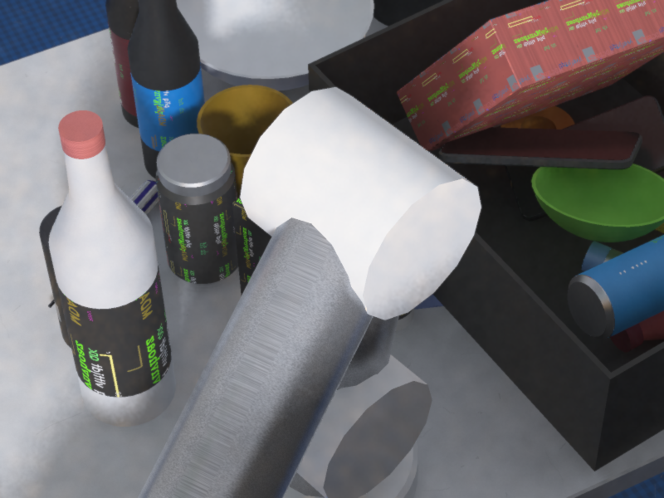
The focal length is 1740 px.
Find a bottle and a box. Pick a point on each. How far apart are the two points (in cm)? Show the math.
Bottle: at (109, 285), depth ≈ 125.1 cm
Box: at (531, 65), depth ≈ 135.5 cm
Gap in the image plane ≈ 35.8 cm
Depth gap = 135.5 - 125.1 = 10.4 cm
Distance = √(gap in the image plane² + depth gap²) = √(35.8² + 10.4²) = 37.3 cm
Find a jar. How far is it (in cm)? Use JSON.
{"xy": [197, 207], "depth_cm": 139.7}
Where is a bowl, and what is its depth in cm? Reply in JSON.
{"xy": [602, 201], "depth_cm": 144.4}
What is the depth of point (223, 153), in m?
1.403
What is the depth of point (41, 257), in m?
1.500
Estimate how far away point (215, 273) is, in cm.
146.2
